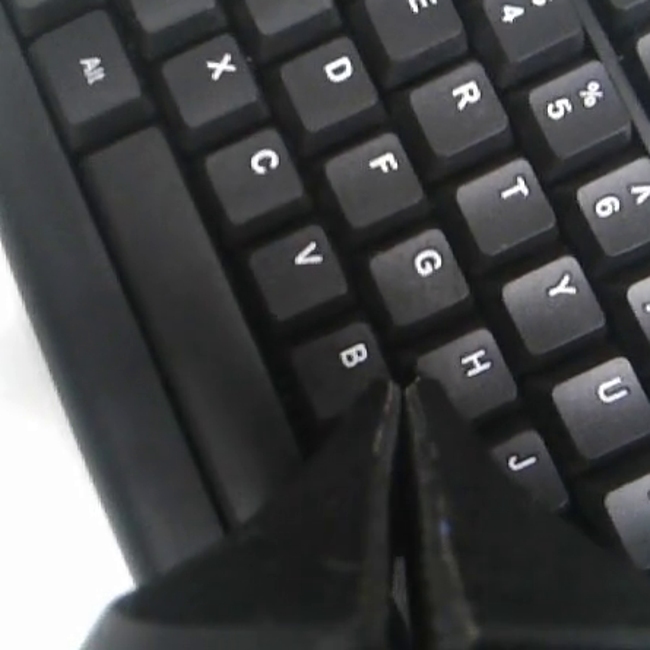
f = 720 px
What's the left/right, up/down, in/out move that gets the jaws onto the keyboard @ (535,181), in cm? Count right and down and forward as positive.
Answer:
(2.4, -4.4, 2.3)
